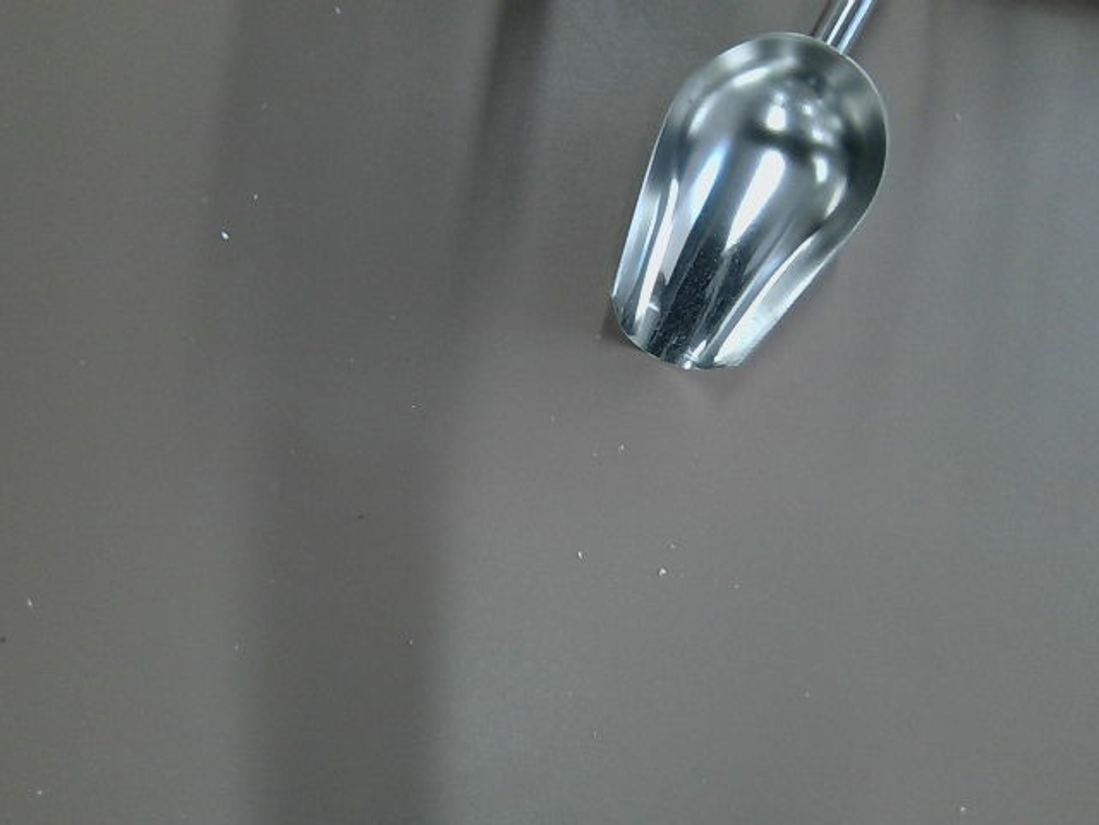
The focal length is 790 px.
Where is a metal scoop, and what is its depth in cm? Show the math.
Position in the image: (747, 207)
Endpoints: (695, 369), (812, 35)
Size in pixels = √((812 - 695)² + (369 - 35)²) = 354 px
Physical size ≈ 14.8 cm
Depth = focal length · physical size / size in pixels = 790 · 14.8 / 354 = 33.0 cm
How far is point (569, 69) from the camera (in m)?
0.376
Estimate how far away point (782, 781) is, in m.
0.387
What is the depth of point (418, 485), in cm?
37.9
